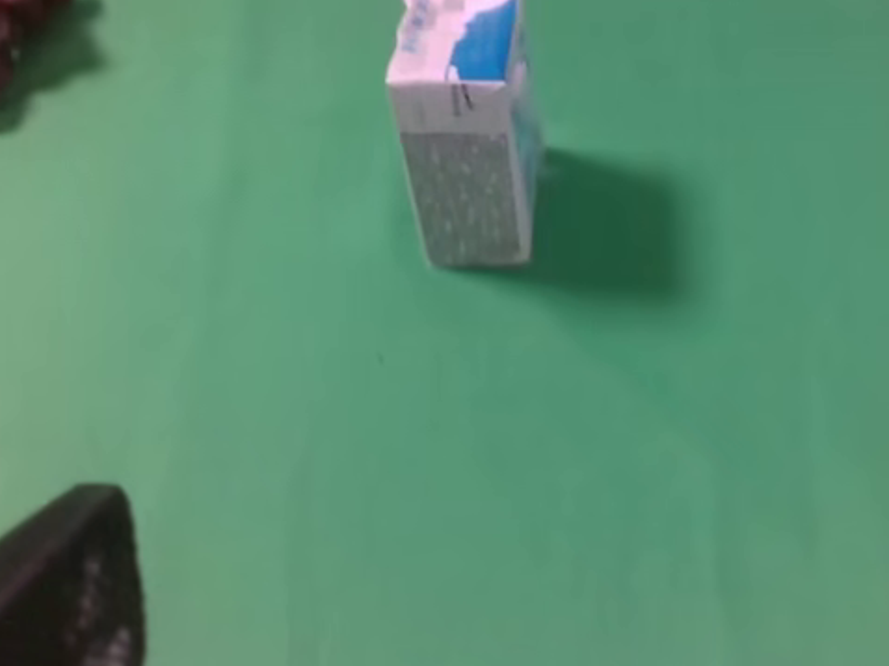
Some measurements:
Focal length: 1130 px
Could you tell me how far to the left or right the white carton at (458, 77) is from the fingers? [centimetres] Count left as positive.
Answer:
1.7
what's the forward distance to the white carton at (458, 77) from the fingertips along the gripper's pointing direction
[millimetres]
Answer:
266
